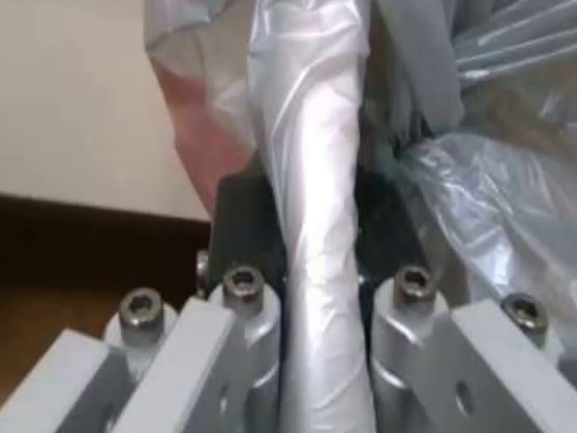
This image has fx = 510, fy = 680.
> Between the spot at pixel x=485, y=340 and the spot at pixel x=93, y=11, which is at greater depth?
the spot at pixel x=93, y=11
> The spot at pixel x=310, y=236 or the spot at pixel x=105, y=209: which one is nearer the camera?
the spot at pixel x=310, y=236
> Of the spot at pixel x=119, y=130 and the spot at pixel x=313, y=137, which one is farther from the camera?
the spot at pixel x=119, y=130
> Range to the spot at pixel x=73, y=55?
about 247 millimetres
